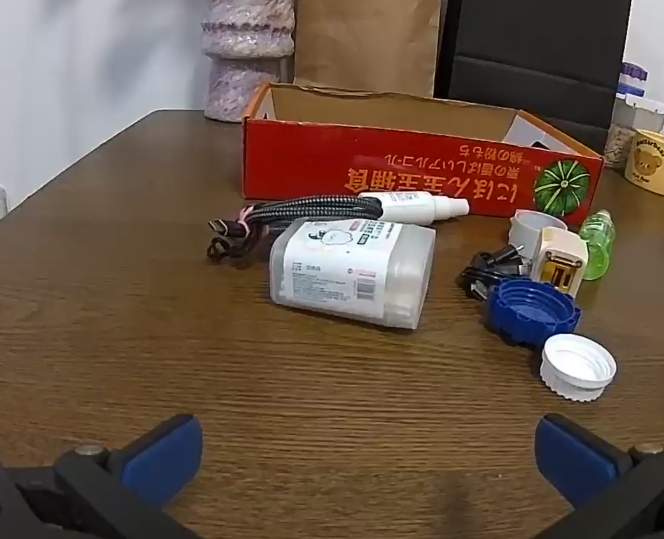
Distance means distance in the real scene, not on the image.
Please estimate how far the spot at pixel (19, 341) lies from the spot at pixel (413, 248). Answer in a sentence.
In the real scene, the spot at pixel (19, 341) and the spot at pixel (413, 248) are separated by 22.1 cm, point to point.
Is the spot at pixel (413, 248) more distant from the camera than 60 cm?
No
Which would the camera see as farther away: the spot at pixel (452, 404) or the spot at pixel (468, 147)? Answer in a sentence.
In this photo, of the spot at pixel (452, 404) and the spot at pixel (468, 147), the more distant one is the spot at pixel (468, 147).
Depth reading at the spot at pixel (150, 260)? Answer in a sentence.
Relative to the camera, the spot at pixel (150, 260) sits at a depth of 33.5 cm.
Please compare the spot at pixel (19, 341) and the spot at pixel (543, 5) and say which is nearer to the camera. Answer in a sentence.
Of the spot at pixel (19, 341) and the spot at pixel (543, 5), the one in front from the camera's view is the spot at pixel (19, 341).
